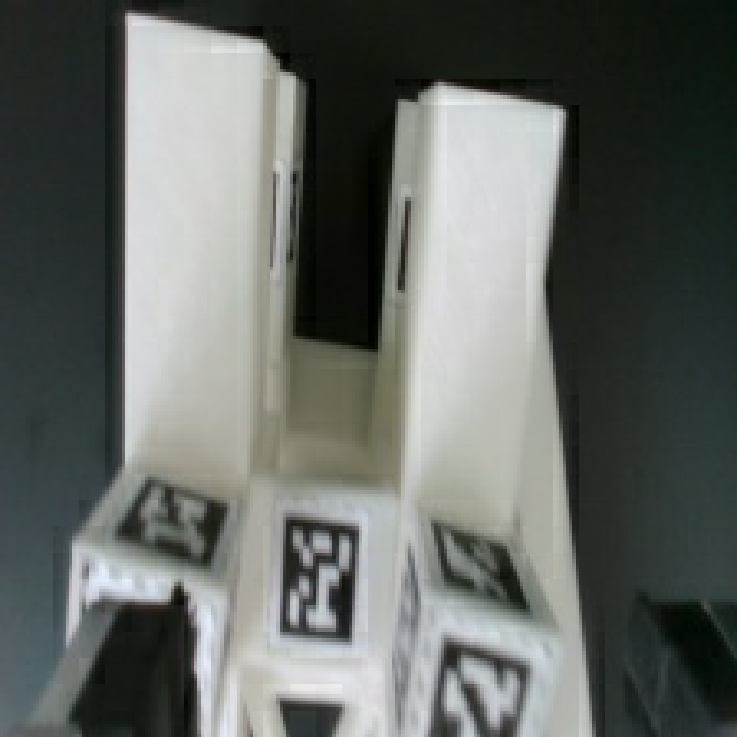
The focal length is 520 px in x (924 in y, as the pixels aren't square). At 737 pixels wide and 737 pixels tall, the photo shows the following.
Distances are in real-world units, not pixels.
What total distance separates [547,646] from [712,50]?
0.189m

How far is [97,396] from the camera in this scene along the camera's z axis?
0.753ft

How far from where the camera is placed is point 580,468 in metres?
0.244

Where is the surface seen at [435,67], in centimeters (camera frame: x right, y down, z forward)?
(2.6, -6.9, 21.7)

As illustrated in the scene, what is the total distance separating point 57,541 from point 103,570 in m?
0.168

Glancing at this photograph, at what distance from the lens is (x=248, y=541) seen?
0.138 meters

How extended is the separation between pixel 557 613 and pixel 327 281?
127 millimetres

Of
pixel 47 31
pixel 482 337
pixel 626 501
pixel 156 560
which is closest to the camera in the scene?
pixel 156 560

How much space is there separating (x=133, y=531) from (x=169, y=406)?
0.079 ft

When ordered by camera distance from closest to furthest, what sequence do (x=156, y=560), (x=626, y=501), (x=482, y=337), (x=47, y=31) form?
(x=156, y=560)
(x=482, y=337)
(x=47, y=31)
(x=626, y=501)

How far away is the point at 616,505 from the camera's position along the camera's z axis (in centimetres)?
24.8

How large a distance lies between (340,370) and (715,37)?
18.0cm

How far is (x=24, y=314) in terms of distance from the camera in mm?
223

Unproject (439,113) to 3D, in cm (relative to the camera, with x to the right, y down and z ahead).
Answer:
(1.5, -3.3, 12.2)

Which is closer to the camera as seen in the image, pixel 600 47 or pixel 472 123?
pixel 472 123

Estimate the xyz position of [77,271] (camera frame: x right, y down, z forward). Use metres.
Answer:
(-0.126, -0.022, 0.222)

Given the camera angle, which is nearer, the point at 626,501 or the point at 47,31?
the point at 47,31

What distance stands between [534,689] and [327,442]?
0.436 ft

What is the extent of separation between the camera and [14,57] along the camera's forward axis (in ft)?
0.684

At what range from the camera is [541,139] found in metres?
0.123

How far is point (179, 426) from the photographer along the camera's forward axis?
130 millimetres

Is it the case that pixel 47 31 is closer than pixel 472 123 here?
No

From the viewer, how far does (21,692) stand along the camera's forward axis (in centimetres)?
24.6
